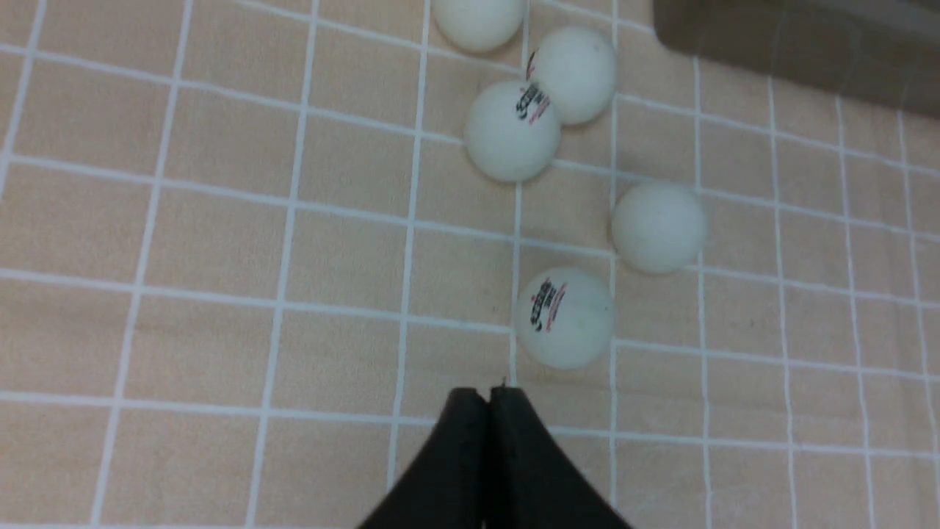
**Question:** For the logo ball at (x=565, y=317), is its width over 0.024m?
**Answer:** Yes.

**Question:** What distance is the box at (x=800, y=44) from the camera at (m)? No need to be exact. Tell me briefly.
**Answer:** The box at (x=800, y=44) has a depth from the camera of 0.30m.

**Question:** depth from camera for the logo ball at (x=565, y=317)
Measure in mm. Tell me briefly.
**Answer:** The camera is separated from the logo ball at (x=565, y=317) by 243mm.

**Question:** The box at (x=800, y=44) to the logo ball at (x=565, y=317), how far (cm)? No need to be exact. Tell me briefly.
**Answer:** Measured point to point, the box at (x=800, y=44) and the logo ball at (x=565, y=317) are 18cm apart.

